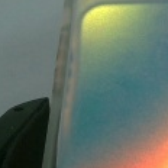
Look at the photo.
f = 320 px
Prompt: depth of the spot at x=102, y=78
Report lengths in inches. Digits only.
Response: 3.7

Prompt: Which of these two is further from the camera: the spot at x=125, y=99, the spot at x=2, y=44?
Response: spot at x=2, y=44

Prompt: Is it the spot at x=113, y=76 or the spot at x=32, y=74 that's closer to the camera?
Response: spot at x=113, y=76

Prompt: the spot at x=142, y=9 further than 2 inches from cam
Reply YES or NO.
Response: YES.

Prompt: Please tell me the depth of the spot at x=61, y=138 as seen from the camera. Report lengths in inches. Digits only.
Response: 3.5

